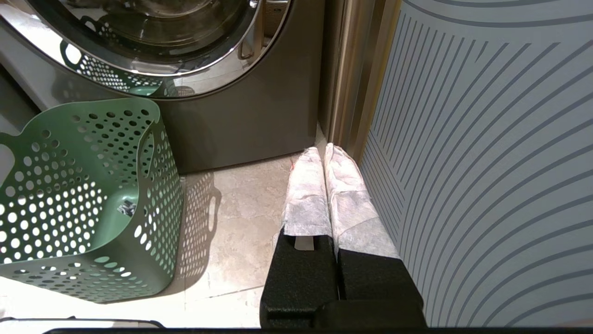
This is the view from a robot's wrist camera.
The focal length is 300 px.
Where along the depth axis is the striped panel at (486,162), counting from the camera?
~0.224 m

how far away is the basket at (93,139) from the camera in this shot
~0.725 m

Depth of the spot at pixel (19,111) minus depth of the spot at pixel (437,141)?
~0.410 m

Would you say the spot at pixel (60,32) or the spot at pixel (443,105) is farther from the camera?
the spot at pixel (60,32)

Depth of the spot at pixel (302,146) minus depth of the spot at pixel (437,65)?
~0.663 m

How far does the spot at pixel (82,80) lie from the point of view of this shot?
~0.619 m

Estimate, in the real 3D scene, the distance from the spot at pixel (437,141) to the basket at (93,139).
~0.774 m

